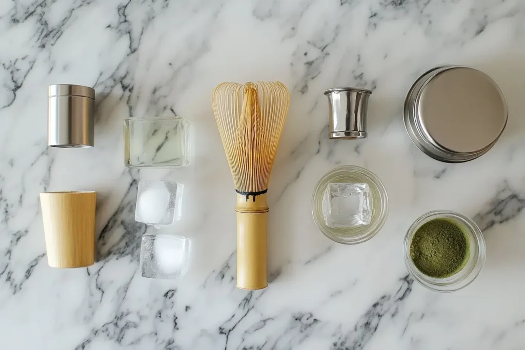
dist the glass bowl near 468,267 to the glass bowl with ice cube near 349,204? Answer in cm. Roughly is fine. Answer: 9
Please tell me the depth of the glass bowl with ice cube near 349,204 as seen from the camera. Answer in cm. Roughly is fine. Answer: 33
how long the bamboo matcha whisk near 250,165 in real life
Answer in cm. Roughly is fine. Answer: 13
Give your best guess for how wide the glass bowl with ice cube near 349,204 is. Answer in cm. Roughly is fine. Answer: 5
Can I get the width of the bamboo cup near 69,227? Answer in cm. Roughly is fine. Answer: 3
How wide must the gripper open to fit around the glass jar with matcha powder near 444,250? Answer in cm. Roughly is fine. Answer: 5
